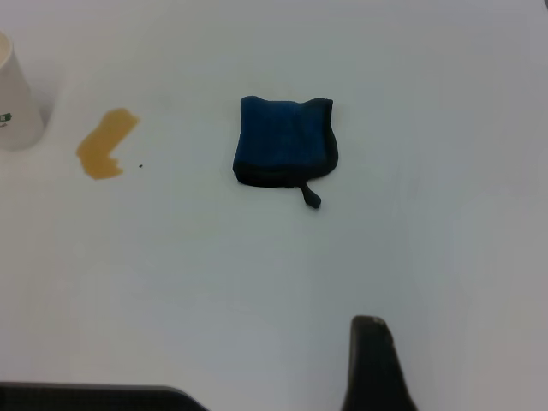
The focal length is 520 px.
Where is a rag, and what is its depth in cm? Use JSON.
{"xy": [284, 141], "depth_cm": 59.2}
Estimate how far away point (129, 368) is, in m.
0.469
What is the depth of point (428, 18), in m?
0.716
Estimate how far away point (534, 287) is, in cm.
49.5
